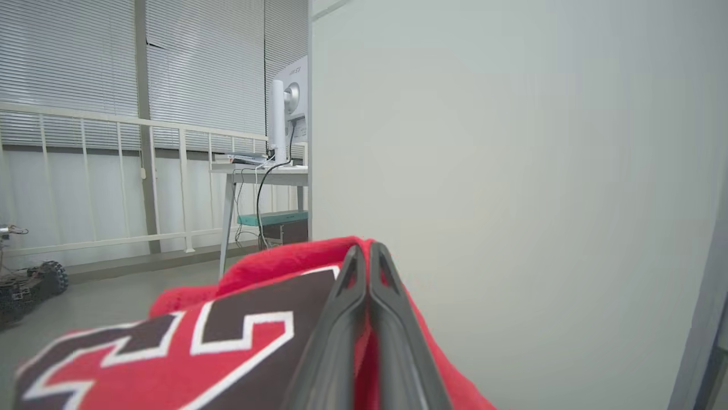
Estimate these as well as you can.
[request] How distant is the surface at column 451, row 285 from the surface at column 625, row 258, in centimetres?
[reply] 33.1 centimeters
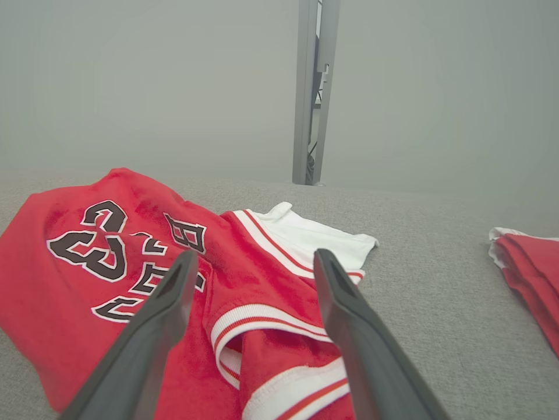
[request] How distant is the surface at column 360, row 108 from the surface at column 444, row 298, in centimetres?
[reply] 51.4 centimeters
